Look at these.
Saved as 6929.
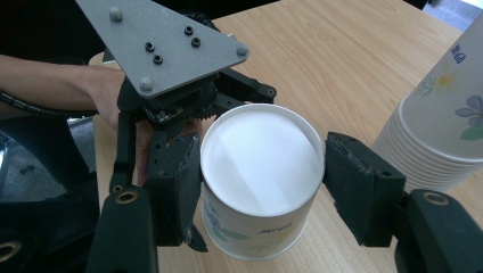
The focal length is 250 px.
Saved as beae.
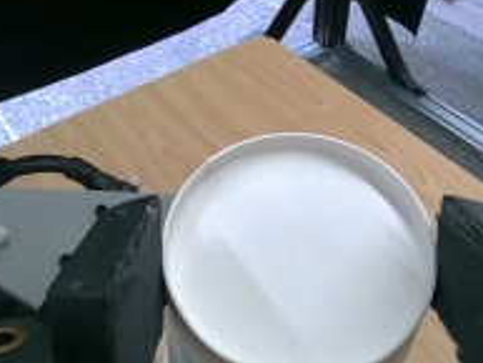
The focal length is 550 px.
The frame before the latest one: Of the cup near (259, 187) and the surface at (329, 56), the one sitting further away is the surface at (329, 56).
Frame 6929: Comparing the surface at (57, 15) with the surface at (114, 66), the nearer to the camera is the surface at (114, 66).
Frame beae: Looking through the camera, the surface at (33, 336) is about 0.065 metres away.
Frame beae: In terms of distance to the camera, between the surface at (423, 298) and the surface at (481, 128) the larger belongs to the surface at (481, 128).
